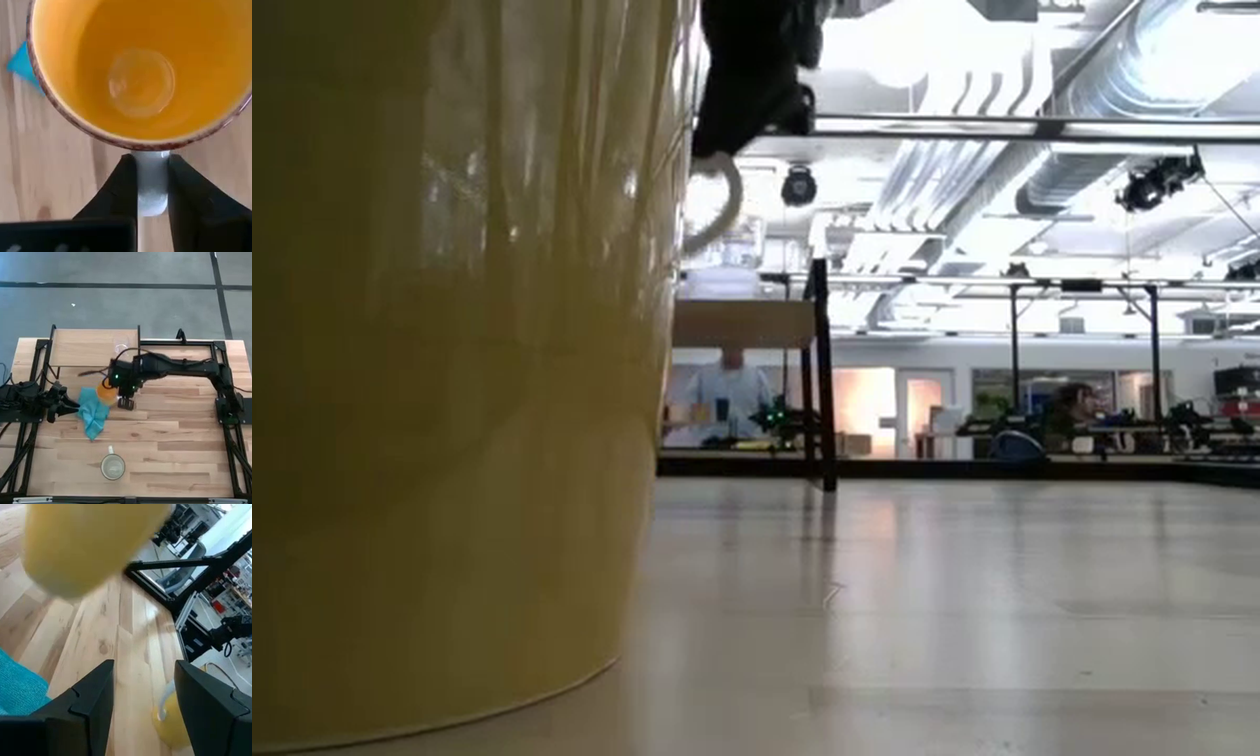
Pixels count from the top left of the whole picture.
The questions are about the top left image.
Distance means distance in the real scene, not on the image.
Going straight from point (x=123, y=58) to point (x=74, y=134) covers 8.2 in.
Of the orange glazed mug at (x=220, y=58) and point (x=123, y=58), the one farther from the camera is point (x=123, y=58).
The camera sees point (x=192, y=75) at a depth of 4.2 in.
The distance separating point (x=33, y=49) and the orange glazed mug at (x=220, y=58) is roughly 2.5 in.
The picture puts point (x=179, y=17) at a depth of 4.0 in.
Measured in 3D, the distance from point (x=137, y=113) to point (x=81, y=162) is 8.1 in.
